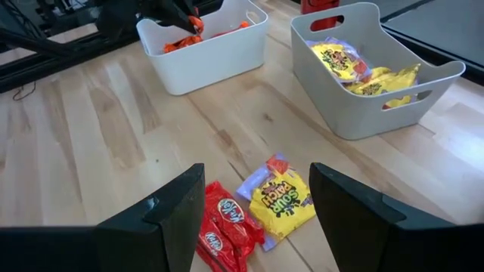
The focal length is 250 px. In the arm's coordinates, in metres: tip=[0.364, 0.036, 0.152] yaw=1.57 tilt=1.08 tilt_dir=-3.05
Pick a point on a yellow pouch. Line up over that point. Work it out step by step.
Yellow pouch: pixel (281, 207)
Where the gripper would land: (278, 265)
Error right in the picture ≈ 0.009 m
Error up in the picture ≈ 0.052 m
Picture right, in the arm's axes = (cos(yaw), sin(yaw)) = (cos(1.57), sin(1.57)) = (0.001, 1.000)
Picture up, in the arm's axes = (-sin(yaw), cos(yaw)) = (-1.000, 0.001)
Move = error right * picture right + error up * picture up = 0.009 * (0.001, 1.000) + 0.052 * (-1.000, 0.001) = (-0.052, 0.009) m
Goal = tip + move = (0.364, 0.036) + (-0.052, 0.009) = (0.312, 0.045) m
Distance to move = sqrt((-0.052)^2 + 0.009^2) = 0.053 m
Already lined up (within 0.02 m)? 0.053 >= 0.02, so no
